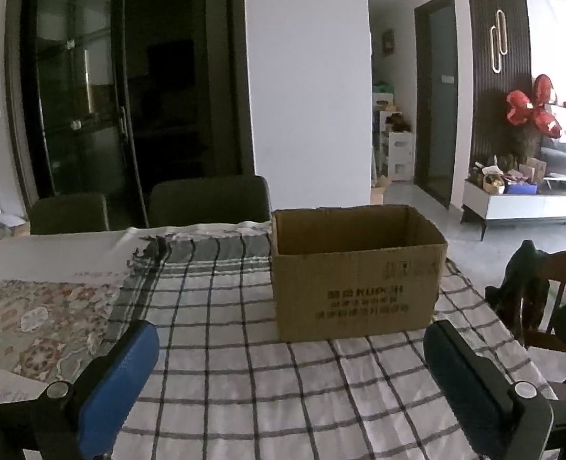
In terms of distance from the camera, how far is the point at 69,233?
0.895 meters

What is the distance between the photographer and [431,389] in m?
0.341

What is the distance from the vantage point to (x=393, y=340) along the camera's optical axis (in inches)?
17.08

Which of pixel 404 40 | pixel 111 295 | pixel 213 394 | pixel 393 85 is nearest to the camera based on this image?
pixel 213 394

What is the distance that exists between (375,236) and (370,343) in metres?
0.184

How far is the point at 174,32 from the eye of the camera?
145.0 cm

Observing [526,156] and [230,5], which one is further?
[526,156]

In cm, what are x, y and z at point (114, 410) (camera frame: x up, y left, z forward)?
(-5.3, 4.9, 7.4)

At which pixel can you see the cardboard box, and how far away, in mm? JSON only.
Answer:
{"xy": [355, 273], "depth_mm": 395}

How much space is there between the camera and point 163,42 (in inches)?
57.62

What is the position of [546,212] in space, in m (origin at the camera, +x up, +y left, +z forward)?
(0.154, -2.239, 2.065)

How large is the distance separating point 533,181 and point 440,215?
0.922m

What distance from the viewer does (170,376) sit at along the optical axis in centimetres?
39.3

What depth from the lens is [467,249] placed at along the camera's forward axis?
2.069 meters

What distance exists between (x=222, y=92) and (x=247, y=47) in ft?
0.966

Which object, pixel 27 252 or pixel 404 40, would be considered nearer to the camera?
pixel 27 252

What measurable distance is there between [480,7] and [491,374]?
2903 mm

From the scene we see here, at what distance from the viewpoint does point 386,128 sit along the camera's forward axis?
3674 millimetres
